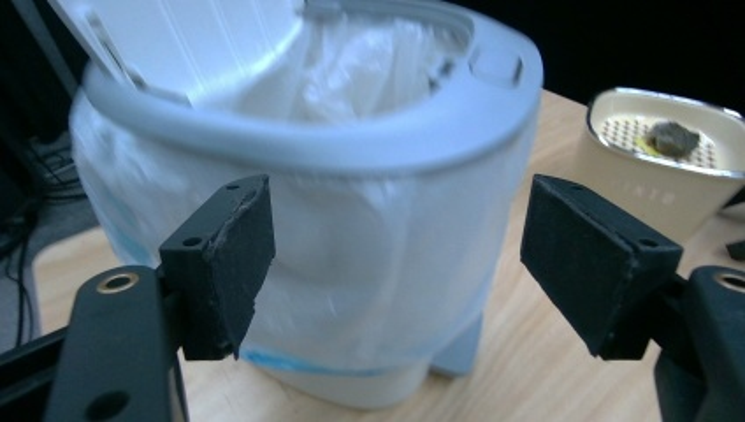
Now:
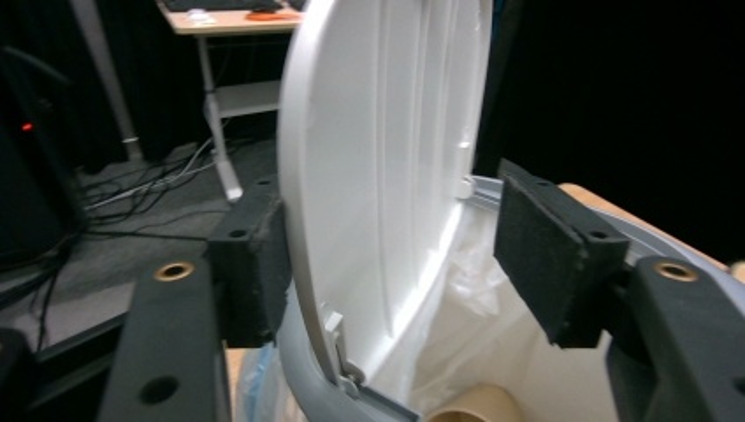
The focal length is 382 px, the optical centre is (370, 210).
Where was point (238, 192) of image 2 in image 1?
hidden
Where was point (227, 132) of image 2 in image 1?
hidden
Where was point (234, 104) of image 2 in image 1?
hidden
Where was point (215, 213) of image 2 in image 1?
hidden
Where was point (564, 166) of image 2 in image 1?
hidden
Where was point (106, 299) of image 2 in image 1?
hidden
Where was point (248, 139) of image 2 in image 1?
hidden
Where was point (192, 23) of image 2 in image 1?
out of view
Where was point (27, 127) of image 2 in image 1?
out of view
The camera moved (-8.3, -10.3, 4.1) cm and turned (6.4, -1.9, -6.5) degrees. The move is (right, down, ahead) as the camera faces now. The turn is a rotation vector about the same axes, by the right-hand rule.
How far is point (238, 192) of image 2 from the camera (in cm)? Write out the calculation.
Match in image 1: hidden, so can't triangulate
Depth by eye ≈ 174.4 cm
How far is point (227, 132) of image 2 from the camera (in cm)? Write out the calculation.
Match in image 1: hidden, so can't triangulate
Depth by eye ≈ 210.4 cm
